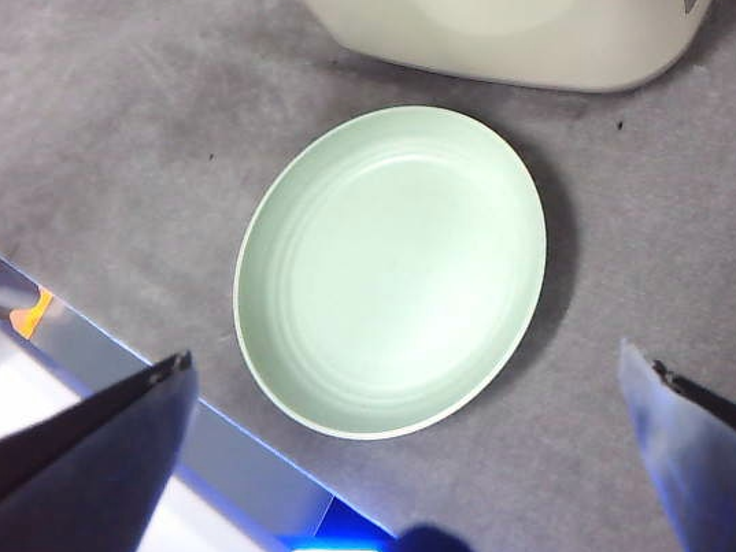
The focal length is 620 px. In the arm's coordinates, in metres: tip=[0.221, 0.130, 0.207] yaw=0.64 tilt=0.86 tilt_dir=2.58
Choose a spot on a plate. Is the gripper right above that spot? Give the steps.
Plate: pixel (389, 265)
Spot straight below the gripper: (565, 457)
Error right in the picture ≈ -0.093 m
Error up in the picture ≈ 0.111 m
Picture right, in the arm's axes = (cos(yaw), sin(yaw)) = (cos(0.64), sin(0.64)) = (0.802, 0.597)
Picture up, in the arm's axes = (-sin(yaw), cos(yaw)) = (-0.597, 0.802)
Move = error right × picture right + error up × picture up = -0.093 × (0.802, 0.597) + 0.111 × (-0.597, 0.802) = (-0.141, 0.034) m
Target = tip + move = (0.221, 0.130) + (-0.141, 0.034) = (0.080, 0.164) m
Length of the move = √((-0.141)² + 0.034²) = 0.145 m
Lined up (within 0.02 m)? 0.145 ≥ 0.02, so no
